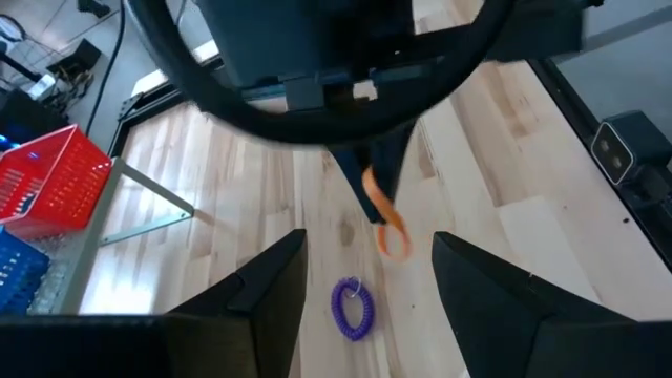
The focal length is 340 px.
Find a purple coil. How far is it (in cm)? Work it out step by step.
Position in the image: (351, 284)
Edge pixels: (341, 279), (364, 335)
Span in the image = √((364 − 341)² + (335 − 279)²) = 61 px
Real span ≈ 5.9 cm
Distance from the camera = focal length × real span / span in the image = 340 × 5.9 / 61 = 32.9 cm
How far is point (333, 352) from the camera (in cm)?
32.7
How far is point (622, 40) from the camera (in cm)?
125.3
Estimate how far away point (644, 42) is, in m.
1.207
